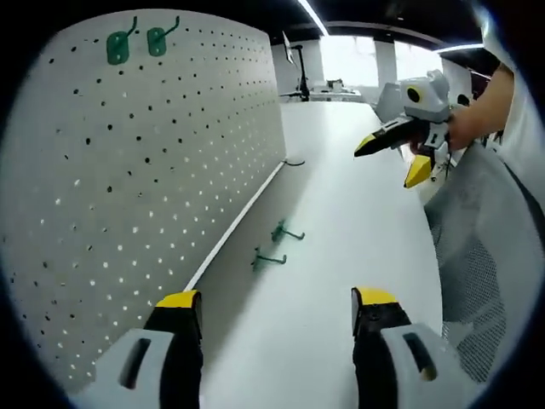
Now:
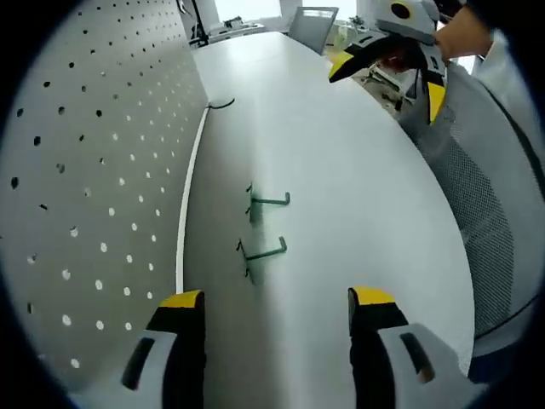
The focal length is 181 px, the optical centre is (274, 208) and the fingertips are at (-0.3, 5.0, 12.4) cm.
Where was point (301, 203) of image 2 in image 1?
[312, 241]
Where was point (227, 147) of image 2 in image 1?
[282, 194]
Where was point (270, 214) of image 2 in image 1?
[286, 241]
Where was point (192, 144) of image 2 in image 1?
[256, 191]
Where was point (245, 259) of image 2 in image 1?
[257, 256]
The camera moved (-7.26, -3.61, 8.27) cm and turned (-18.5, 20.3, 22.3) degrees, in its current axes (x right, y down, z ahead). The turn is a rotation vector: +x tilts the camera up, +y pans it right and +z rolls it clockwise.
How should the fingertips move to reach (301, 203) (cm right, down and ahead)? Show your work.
Same point in image 1: (312, 241)
Lens distortion: small
With the camera's turn undone = (312, 241) rotated by (18.5, -20.3, -22.3) degrees = (246, 179)
Shift in x = 246 − 301 = -55 px
Pixels from centre = 246 − 274 = -28 px
Depth = (focal length × move right − pixels from centre × move ahead) / shift = (181 × (-7.26) − (-28) × 8.27) / (-55) = (-1314.06 − (-231.56)) / (-55) = -1082.5 / (-55) = 19.7 cm
Right of the camera = (x − centre x) × depth / focal length = (301 − 274) × 19.7 / 181 = 2.9 cm
Down from the camera = (y − centre y) × depth / focal length = (203 − 208) × 19.7 / 181 = -0.5 cm
From the fingertips = (right, down, depth) − fingertips = (2.9, -0.5, 19.7) − (-0.3, 5.0, 12.4) = (3.2, -5.5, 7.3) cm
If I closed now, would that point be between the fingertips? no
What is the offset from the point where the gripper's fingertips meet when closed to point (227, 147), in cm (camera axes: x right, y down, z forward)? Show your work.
Same point in image 1: (282, 194)
Lens distortion: too large to triangulate
Depth by eye ≈ 24.6 cm
Right of the camera ≈ -6.8 cm
Down from the camera ≈ -8.8 cm
From the fingertips = (right, down, depth) − fingertips = (-6.8, -8.8, 24.6) − (-0.3, 5.0, 12.4) = (-6.5, -13.8, 12.2) cm
If I closed now, would that point be between the fingertips? no
